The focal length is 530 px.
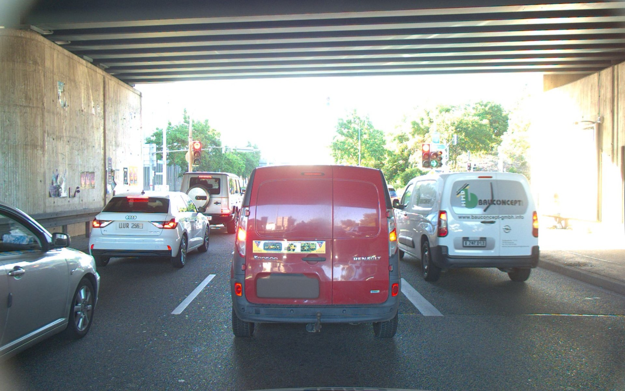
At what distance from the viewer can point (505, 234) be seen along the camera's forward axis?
8176 millimetres

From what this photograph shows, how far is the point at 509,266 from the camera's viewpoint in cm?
816

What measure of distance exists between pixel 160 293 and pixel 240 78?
12670 mm

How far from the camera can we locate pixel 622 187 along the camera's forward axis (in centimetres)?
1426

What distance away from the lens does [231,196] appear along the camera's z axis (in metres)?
17.3

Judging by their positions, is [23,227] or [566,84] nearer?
[23,227]

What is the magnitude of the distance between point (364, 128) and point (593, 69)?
2286 inches

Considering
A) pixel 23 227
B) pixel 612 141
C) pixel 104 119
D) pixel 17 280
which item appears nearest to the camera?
pixel 17 280

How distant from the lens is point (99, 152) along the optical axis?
52.0 ft

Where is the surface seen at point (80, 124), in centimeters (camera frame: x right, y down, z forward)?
(-656, -178, 1452)

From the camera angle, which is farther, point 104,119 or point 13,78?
point 104,119

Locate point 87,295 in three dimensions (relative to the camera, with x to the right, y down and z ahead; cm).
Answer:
(-242, 103, 554)

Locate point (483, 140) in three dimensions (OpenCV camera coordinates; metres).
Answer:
(22.25, -6.61, 70.31)

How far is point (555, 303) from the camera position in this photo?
24.0 feet

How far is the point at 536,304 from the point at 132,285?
6.08 meters

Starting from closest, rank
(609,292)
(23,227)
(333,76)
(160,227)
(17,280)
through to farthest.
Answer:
(17,280) → (23,227) → (609,292) → (160,227) → (333,76)

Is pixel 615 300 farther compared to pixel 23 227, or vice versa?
pixel 615 300

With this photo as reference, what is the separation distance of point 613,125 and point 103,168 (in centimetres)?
1507

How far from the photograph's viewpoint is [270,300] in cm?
503

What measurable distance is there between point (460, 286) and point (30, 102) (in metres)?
10.3

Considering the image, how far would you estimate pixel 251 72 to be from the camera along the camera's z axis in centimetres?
1806

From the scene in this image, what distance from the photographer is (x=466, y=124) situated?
227 ft

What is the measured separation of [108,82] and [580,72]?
51.5ft
